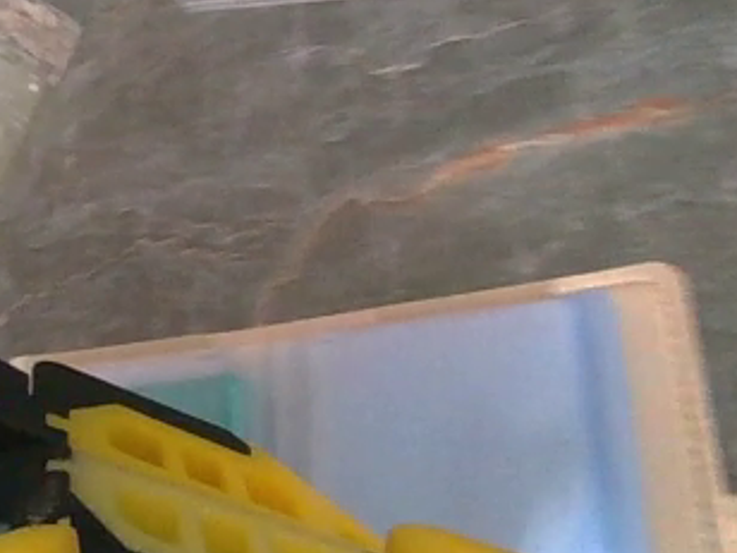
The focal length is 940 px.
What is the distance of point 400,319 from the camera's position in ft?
0.66

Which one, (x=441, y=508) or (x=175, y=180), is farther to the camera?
(x=175, y=180)

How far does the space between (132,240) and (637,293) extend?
12.2cm

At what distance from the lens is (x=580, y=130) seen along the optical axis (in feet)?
0.65

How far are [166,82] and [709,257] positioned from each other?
14.1cm

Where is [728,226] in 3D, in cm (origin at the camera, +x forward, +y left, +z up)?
(18.2, -6.5, 1.0)

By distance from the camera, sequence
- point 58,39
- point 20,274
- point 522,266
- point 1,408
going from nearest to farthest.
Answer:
point 58,39 < point 1,408 < point 522,266 < point 20,274

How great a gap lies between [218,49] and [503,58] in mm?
77

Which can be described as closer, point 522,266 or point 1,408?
point 1,408

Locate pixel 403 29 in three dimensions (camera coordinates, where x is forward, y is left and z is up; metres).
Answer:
(0.220, -0.008, 0.058)

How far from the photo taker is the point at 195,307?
223 mm

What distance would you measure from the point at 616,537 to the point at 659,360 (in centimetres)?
3.3

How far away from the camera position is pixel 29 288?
246 millimetres

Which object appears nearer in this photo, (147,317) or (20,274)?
(147,317)

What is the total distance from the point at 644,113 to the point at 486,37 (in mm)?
39

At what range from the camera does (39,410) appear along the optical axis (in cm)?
13.2

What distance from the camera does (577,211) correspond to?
0.636 ft

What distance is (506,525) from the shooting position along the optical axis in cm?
18.1

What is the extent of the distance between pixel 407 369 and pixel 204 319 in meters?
0.05

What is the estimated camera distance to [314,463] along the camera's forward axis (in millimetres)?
200

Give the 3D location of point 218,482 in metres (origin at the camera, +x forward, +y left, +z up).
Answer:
(0.145, 0.023, -0.032)

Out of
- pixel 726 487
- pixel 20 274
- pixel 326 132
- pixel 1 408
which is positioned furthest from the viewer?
pixel 20 274

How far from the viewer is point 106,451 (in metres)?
0.13
